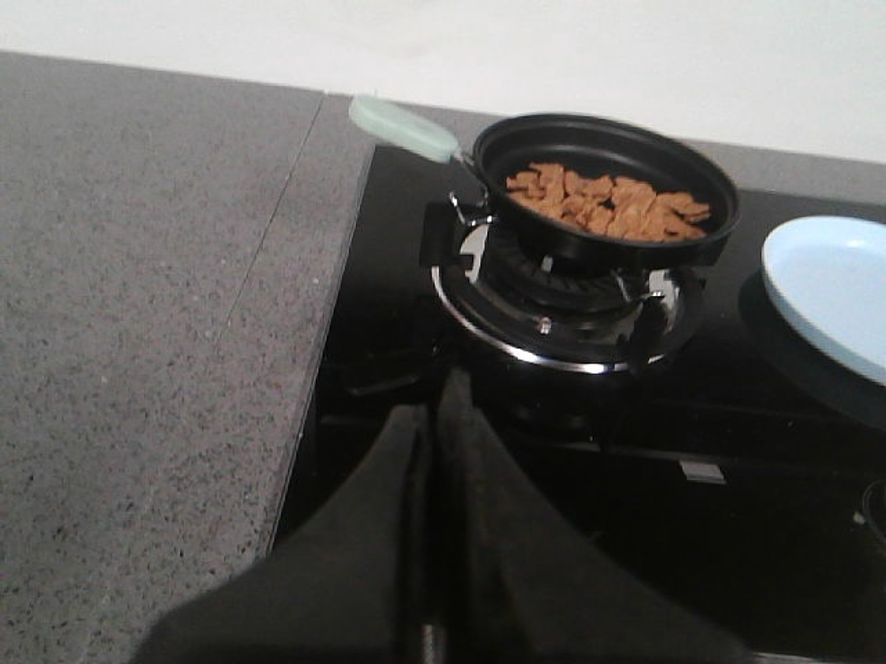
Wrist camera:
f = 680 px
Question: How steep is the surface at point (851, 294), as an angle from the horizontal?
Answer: 2°

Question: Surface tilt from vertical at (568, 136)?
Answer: 27°

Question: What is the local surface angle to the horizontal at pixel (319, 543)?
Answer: 39°

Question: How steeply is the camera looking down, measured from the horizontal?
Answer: 42°

